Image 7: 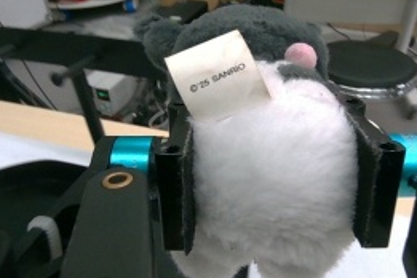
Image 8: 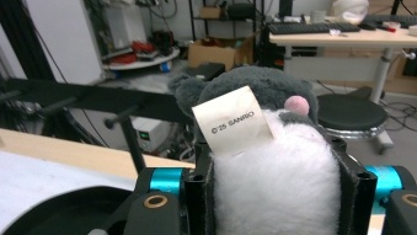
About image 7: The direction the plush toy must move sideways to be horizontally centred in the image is left.
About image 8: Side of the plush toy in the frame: right.
